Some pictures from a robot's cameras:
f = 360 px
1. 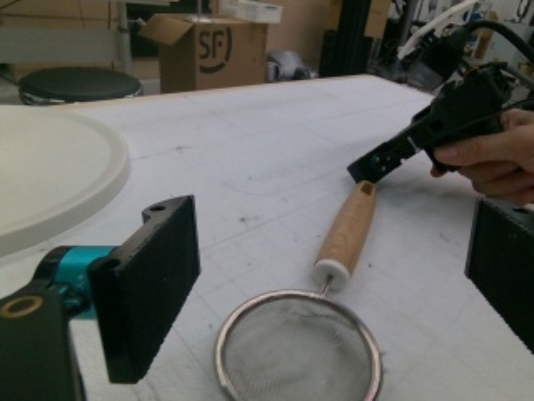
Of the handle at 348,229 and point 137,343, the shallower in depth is point 137,343.
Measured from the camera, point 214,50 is 177.2 cm away.
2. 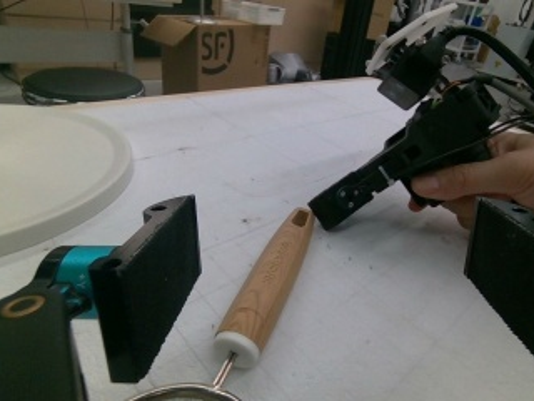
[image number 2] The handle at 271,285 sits 18.0 cm from the camera.
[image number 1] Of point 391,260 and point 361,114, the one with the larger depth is point 361,114.
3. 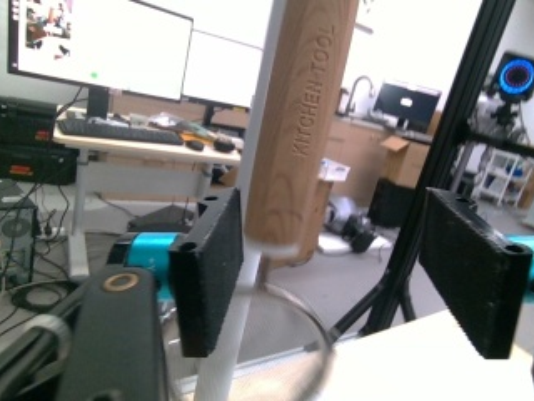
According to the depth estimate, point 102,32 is 140.3 cm from the camera.
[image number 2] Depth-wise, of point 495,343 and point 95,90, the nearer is point 495,343.
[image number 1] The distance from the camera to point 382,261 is 22.9 cm.
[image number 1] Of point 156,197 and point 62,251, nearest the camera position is point 62,251.
